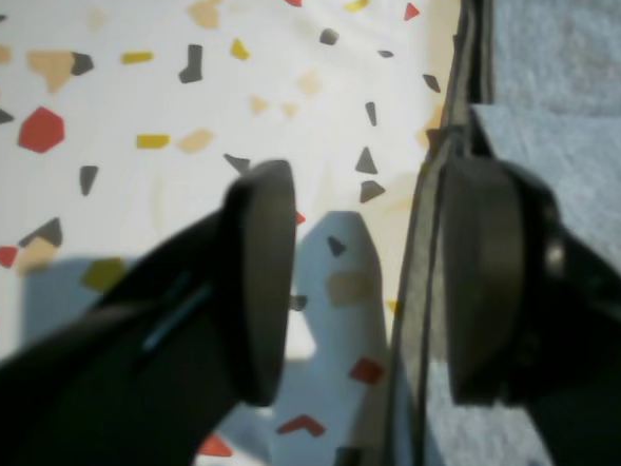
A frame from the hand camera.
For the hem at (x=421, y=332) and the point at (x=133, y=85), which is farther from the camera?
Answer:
point at (x=133, y=85)
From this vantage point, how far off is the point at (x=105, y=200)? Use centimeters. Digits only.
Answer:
17.2
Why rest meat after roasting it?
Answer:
Resting lets the juices settle so the meat stays moist when cut.
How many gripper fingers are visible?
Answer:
Two
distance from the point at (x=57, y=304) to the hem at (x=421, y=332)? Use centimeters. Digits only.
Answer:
9.7
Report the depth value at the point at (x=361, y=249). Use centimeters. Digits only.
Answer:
17.0
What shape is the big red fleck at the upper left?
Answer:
It is roughly a hexagon.
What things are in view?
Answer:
Grey fabric, a speckled white surface, two dark gripper fingers
